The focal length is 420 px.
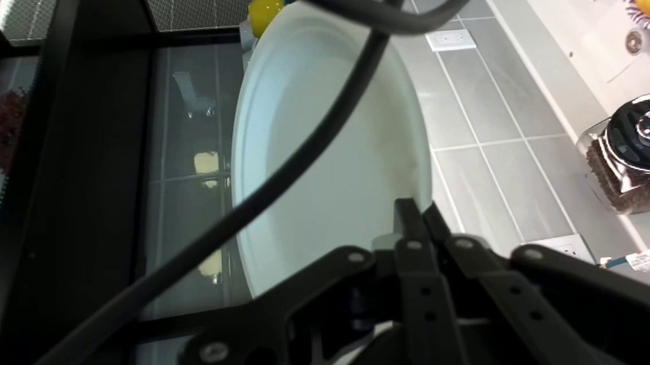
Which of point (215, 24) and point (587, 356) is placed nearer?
point (587, 356)

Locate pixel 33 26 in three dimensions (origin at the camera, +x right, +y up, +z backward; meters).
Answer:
(-0.664, 0.357, -0.985)

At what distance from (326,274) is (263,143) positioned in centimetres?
15.9

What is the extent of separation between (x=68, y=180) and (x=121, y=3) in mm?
407

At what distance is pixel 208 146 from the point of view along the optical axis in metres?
0.834

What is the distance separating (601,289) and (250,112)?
0.200m

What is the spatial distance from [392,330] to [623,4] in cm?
101.6

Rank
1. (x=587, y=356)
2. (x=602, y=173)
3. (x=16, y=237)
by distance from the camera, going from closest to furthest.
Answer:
(x=587, y=356) < (x=16, y=237) < (x=602, y=173)

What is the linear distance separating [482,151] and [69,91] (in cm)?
71.0

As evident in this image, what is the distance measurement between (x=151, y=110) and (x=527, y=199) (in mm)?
771

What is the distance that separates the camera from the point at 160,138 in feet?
2.779

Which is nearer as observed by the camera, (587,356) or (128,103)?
(587,356)

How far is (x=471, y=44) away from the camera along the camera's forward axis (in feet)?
3.373

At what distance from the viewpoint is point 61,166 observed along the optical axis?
1.596 feet

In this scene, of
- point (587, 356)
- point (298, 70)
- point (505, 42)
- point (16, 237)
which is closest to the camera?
point (587, 356)

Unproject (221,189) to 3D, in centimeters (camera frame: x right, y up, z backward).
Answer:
(-18.9, -1.2, -78.1)

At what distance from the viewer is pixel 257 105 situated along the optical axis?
0.250 m

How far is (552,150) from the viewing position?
84.1cm

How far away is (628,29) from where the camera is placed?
2.685ft

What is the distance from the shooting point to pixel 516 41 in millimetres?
1028

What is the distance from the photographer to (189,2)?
1.115 metres

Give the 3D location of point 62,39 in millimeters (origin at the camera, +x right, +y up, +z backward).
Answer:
(-324, 177, -532)

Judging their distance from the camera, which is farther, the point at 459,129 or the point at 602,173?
the point at 459,129
